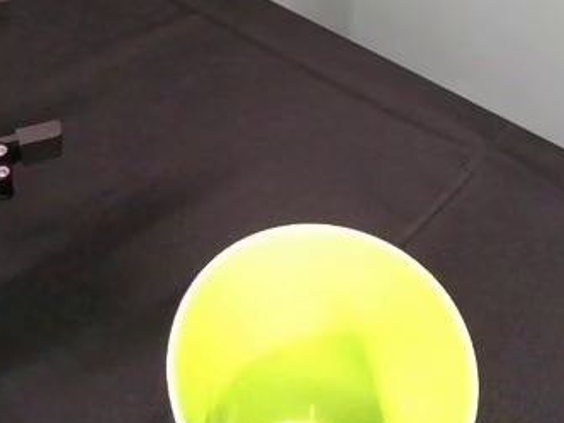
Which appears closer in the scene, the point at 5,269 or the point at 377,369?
the point at 377,369

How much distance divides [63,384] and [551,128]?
0.617 metres

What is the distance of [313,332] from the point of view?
172 mm

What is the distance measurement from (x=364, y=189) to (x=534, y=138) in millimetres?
127

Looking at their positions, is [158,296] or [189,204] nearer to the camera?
[158,296]

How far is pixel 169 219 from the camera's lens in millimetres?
386

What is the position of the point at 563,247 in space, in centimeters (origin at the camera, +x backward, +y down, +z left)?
(-38.5, 2.0, -16.0)

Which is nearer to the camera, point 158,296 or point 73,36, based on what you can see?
point 158,296

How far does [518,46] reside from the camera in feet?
2.370

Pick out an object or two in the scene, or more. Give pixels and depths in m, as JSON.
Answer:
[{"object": "yellow-green cup", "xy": [323, 367], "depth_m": 0.178}]

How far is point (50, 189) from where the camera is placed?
39.9 centimetres

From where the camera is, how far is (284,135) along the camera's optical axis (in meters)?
0.442

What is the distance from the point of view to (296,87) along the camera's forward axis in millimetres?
478

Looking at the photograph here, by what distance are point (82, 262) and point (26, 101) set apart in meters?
0.155

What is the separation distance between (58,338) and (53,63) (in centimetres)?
24.0

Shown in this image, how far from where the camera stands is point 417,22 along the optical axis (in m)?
0.800

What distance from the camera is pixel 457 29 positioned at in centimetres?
76.4

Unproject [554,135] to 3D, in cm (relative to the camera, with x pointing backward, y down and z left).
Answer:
(-75.0, -8.5, -30.3)
